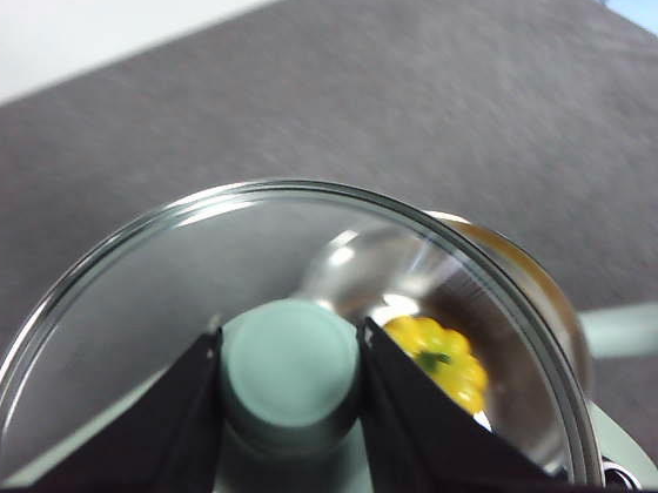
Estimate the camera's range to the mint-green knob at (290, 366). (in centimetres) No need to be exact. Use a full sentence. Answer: Looking through the camera, the mint-green knob at (290, 366) is about 11 cm away.
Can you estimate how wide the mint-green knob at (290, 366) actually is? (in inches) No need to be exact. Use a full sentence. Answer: The breadth of the mint-green knob at (290, 366) is about 1 in.
